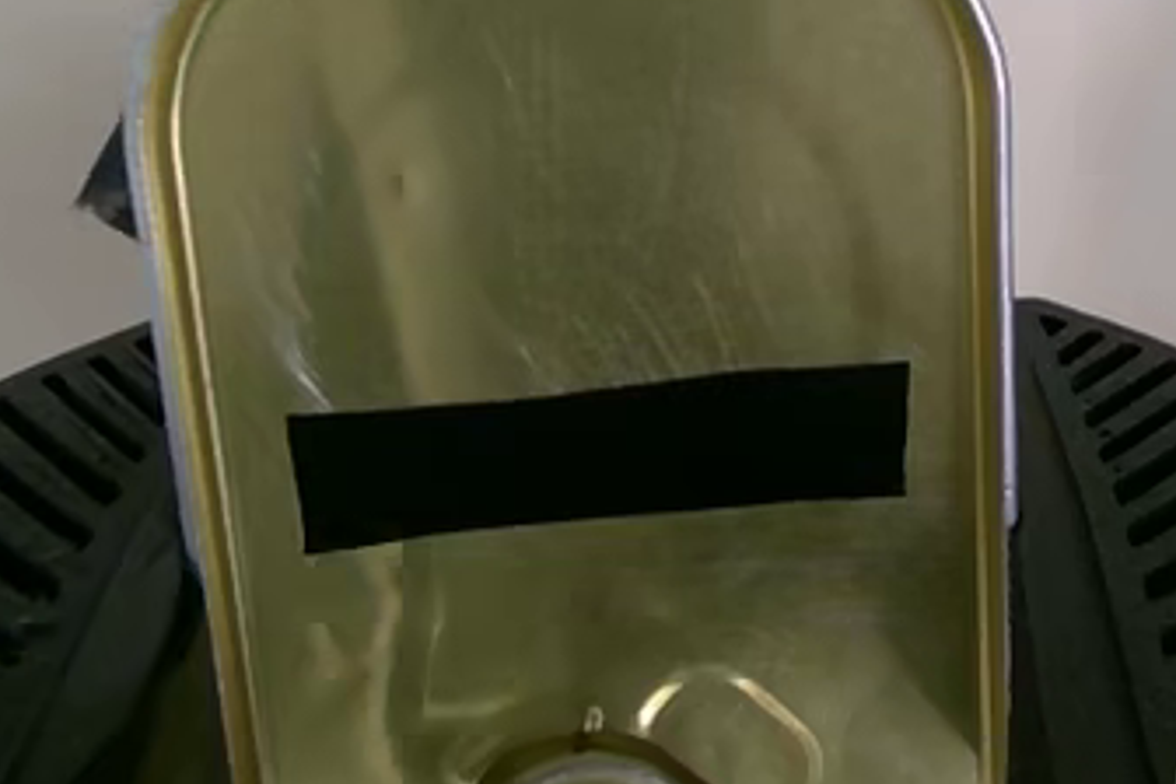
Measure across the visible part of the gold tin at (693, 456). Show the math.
True size ≈ 5.8 cm
Edges: (177, 463), (1006, 452)
Size in the image = √((1006 - 177)² + (463 - 452)²) = 829 px
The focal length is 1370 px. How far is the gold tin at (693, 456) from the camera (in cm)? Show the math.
Depth = focal length × true size / size in the image = 1370 × 5.8 / 829 = 9.6 cm
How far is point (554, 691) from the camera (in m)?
0.099
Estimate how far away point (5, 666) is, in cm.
7.9
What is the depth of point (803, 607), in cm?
10.1
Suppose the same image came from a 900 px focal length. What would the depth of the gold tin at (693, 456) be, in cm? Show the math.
Depth = focal length × true size / size in the image = 900 × 5.8 / 829 = 6.3 cm
